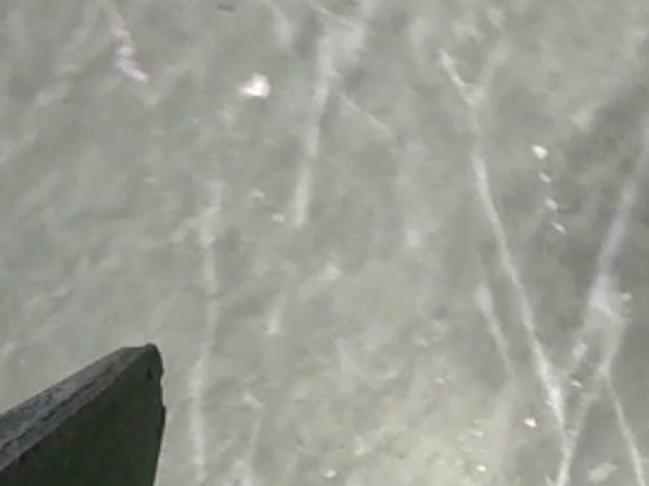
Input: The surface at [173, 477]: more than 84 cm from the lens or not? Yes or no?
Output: no
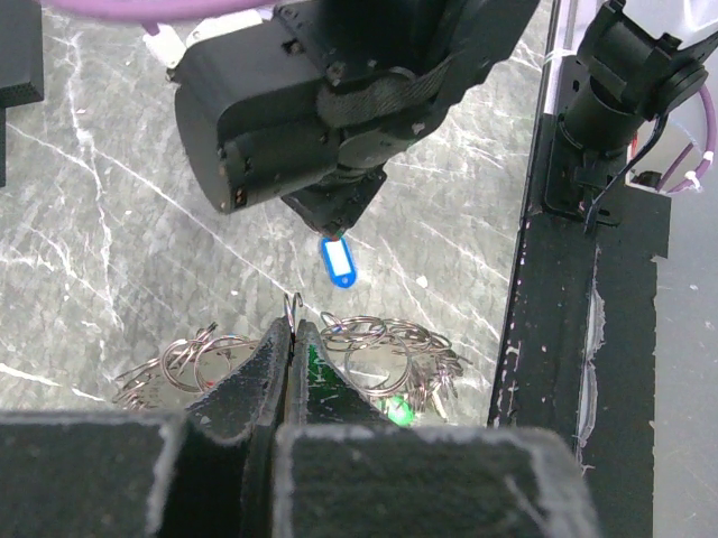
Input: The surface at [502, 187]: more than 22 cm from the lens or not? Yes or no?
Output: yes
